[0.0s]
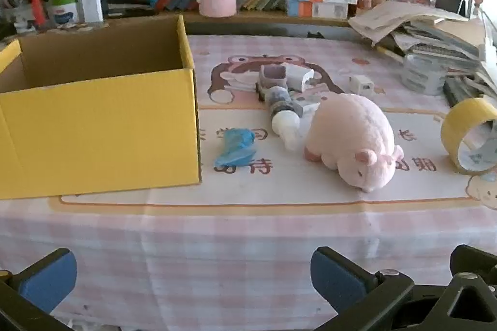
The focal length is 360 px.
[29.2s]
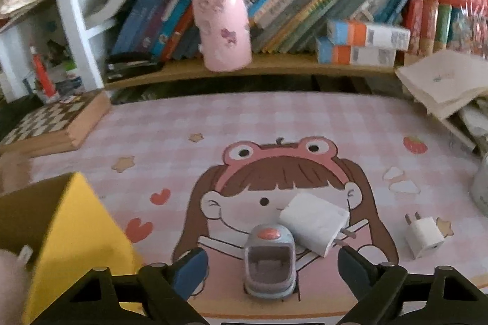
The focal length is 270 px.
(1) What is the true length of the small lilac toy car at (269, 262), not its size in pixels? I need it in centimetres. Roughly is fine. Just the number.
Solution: 6
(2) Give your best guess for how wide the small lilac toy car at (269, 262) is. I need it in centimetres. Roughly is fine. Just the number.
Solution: 4
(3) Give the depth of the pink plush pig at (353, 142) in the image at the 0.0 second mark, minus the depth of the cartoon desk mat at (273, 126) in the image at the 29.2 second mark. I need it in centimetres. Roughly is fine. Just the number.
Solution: -6
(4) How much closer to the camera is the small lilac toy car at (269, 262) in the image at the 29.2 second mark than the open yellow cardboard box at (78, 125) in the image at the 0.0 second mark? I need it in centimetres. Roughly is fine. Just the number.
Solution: 12
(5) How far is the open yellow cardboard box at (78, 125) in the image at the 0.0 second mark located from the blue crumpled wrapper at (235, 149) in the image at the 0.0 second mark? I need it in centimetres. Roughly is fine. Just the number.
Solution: 16
